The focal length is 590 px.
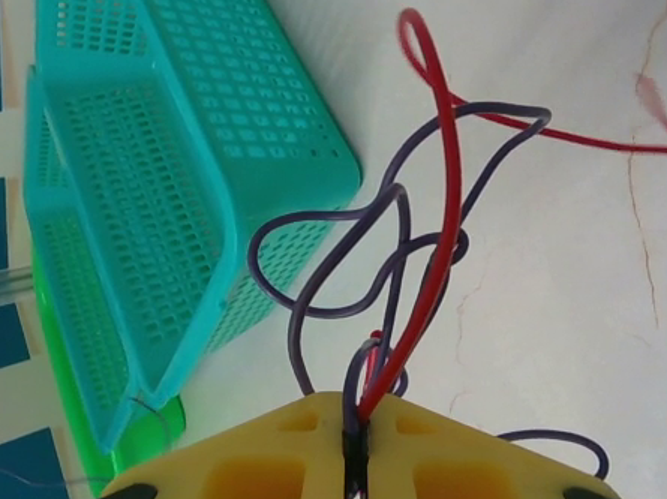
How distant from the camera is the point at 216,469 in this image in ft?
0.228

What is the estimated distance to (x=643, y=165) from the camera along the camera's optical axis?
0.676ft

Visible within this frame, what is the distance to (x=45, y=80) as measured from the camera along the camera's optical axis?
539 mm

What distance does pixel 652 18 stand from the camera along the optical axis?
0.625 ft

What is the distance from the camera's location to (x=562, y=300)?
0.249 meters

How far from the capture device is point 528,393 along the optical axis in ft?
0.908

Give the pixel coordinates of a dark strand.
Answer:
(324,215)

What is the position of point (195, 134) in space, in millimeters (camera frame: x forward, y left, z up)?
(264, 62, 52)

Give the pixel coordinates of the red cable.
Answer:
[450, 150]

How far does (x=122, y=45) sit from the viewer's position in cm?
54.0

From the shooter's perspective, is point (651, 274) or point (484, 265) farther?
point (484, 265)

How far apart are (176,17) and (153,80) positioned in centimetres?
27.2

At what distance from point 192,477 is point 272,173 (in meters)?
0.229

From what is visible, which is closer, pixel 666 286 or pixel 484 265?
pixel 666 286

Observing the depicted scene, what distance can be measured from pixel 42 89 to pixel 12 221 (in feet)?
1.166

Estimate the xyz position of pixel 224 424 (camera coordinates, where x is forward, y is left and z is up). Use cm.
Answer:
(64.0, 11.5, -18.5)

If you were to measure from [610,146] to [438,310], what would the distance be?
0.433 ft

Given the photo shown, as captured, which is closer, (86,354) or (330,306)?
(330,306)

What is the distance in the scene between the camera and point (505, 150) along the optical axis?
0.834 ft
